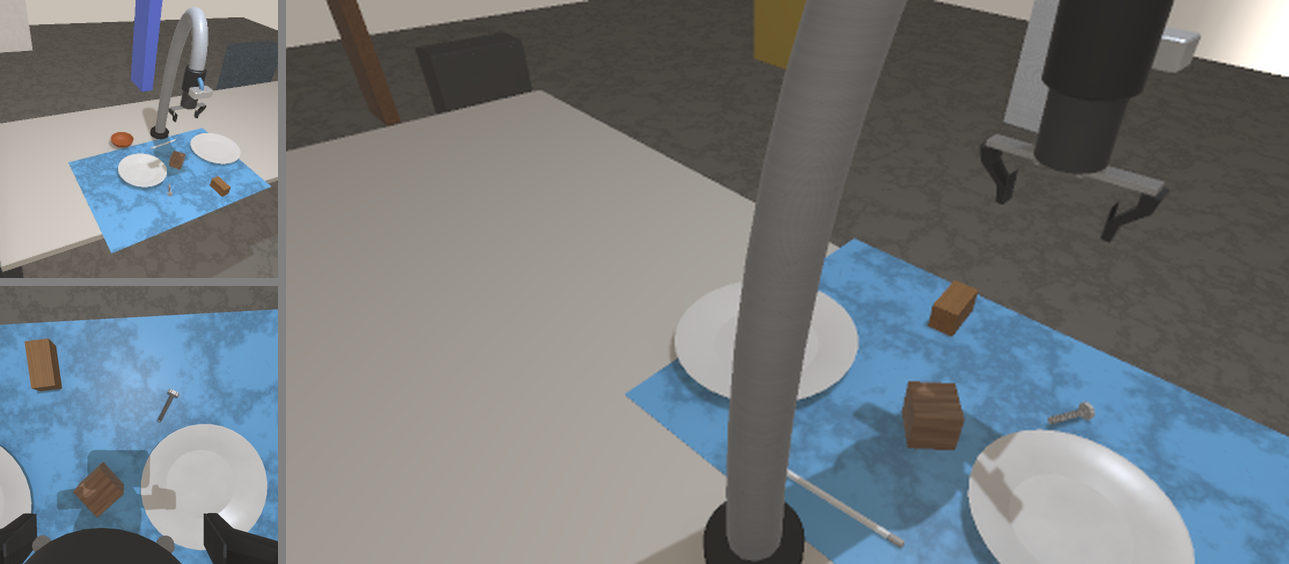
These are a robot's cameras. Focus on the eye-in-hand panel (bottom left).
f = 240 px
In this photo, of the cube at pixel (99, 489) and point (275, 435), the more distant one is point (275, 435).
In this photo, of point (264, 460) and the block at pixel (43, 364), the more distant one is point (264, 460).
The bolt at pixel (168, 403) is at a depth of 14.6 in.
